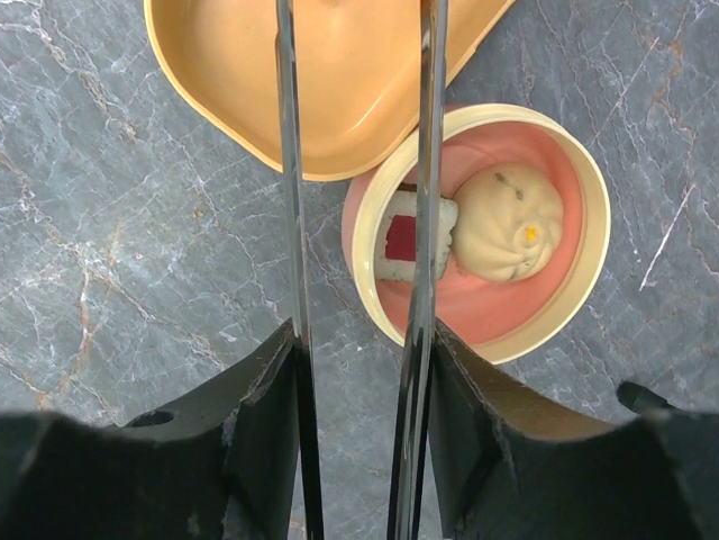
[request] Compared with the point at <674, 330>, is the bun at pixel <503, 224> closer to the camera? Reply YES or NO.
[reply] YES.
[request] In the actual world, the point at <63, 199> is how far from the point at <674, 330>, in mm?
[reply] Roughly 361mm.
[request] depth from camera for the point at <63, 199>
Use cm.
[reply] Its depth is about 20.9cm.
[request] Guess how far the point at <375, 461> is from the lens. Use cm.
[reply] Roughly 30.0cm from the viewpoint.
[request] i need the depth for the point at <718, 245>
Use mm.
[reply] 300mm, roughly.
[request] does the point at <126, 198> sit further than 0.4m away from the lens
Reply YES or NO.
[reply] NO.
